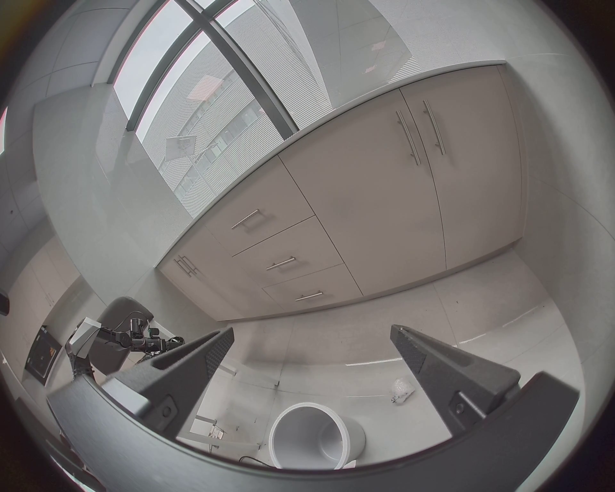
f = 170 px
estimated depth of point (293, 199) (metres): 0.510
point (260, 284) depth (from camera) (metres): 0.801
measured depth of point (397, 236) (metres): 0.518
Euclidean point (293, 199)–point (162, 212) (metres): 1.335
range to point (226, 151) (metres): 0.930
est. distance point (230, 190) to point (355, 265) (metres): 0.533
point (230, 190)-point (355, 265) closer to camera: point (230, 190)
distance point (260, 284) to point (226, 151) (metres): 0.878
